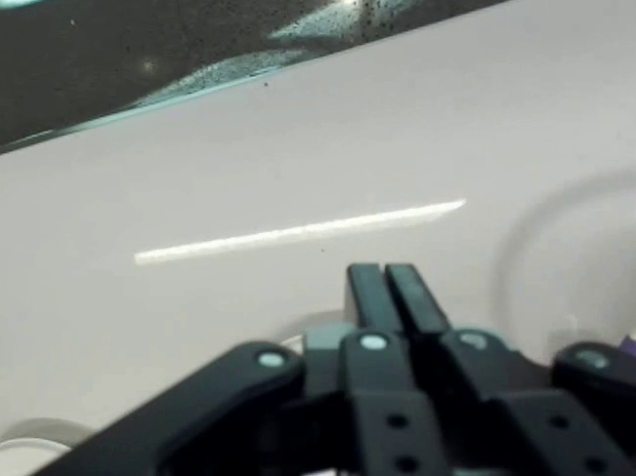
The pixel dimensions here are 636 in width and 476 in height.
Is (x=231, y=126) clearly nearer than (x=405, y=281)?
No

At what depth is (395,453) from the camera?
9.2 cm

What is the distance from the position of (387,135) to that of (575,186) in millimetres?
71

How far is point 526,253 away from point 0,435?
1.167 ft

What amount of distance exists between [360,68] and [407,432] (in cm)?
20.7

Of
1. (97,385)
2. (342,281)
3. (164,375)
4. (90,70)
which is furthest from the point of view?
(90,70)

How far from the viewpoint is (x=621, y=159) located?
9.69 inches

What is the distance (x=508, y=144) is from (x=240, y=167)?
0.116 m

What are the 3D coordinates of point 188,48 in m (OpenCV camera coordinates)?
(-0.246, -0.358, 1.336)

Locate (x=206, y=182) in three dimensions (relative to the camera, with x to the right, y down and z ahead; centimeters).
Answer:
(-5.2, -2.6, 32.9)

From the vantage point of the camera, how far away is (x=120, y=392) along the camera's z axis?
38.6 cm

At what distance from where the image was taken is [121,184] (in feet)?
1.160

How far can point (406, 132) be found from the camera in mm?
278

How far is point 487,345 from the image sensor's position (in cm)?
13.1

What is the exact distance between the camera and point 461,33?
26.1 cm

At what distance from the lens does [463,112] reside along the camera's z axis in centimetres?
26.7

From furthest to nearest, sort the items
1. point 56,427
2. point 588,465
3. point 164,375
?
point 56,427
point 164,375
point 588,465

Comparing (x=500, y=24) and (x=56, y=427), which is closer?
(x=500, y=24)

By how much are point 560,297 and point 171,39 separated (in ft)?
3.972

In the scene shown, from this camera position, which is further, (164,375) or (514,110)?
(164,375)

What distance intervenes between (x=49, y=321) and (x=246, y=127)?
7.18 inches

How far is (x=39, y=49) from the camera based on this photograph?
4.888 feet

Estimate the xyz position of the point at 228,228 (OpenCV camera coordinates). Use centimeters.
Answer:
(-4.2, -0.4, 32.8)
